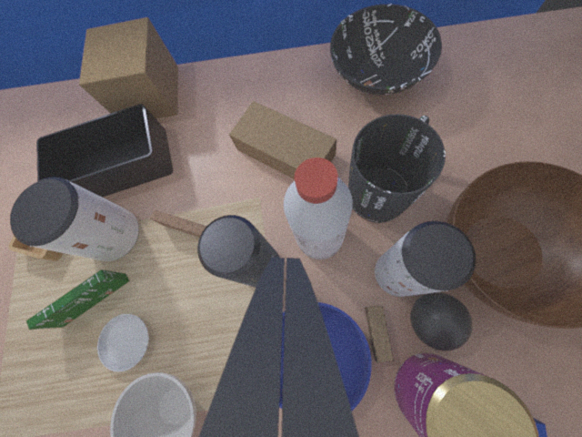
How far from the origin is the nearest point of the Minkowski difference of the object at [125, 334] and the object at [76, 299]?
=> roughly 3.2 centimetres
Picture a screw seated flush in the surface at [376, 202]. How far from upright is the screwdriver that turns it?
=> roughly 88 deg
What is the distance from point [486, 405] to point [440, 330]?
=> roughly 7.2 centimetres
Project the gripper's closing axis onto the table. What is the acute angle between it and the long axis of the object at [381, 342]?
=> roughly 82 deg
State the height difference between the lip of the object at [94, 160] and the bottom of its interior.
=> roughly 5.2 centimetres
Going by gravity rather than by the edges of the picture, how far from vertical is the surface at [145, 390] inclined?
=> roughly 30 deg
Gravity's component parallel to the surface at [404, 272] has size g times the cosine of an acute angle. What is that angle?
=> roughly 1 deg
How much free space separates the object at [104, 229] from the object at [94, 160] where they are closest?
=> roughly 2.6 centimetres
